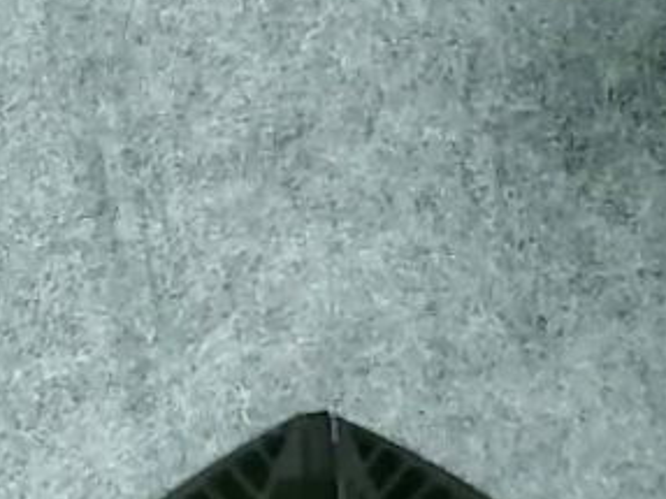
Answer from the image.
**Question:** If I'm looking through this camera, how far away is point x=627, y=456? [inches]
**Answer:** Looks like 8.4 inches.

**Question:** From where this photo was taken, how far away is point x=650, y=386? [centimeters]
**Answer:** I'd estimate 21.3 centimeters.

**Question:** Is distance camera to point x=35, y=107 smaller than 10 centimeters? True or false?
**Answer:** false

